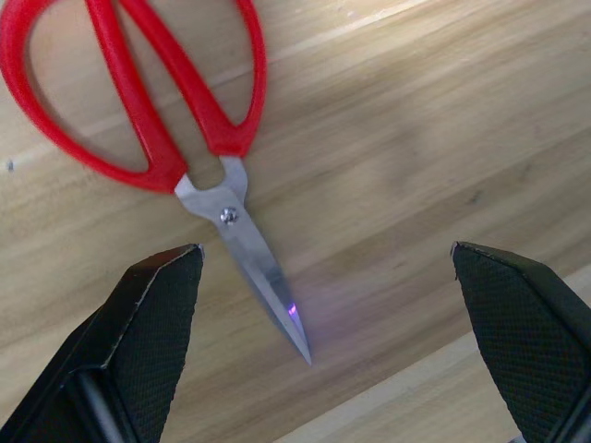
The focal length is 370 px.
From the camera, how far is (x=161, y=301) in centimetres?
7.4

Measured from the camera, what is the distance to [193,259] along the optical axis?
95mm

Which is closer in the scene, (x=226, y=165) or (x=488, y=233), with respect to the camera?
(x=226, y=165)

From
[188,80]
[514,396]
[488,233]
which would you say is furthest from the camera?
[488,233]

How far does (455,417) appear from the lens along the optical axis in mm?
167

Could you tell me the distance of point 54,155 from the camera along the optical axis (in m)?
0.13

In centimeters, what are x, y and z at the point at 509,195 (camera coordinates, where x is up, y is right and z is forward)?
(1.3, 9.6, 16.0)

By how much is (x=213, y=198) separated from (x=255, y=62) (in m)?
0.05

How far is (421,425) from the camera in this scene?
0.16m

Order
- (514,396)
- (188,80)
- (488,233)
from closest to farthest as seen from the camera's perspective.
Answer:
(514,396)
(188,80)
(488,233)

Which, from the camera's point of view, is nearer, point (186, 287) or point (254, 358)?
point (186, 287)

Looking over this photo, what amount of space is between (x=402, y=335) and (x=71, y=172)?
5.77 inches

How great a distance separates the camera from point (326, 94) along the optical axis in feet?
0.46

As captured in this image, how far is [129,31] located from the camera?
0.13 m

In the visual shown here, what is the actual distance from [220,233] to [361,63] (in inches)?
3.42

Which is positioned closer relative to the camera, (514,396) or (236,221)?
(514,396)

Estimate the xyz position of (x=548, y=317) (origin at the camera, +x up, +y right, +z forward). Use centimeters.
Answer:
(-1.7, 4.7, 6.6)

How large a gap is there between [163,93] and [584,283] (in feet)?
0.67

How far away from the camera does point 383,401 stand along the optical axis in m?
0.16

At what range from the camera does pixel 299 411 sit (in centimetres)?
15.2

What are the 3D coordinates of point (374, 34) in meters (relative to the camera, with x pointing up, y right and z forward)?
(0.075, 0.032, 0.143)

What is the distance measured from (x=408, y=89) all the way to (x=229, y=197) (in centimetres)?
8.4
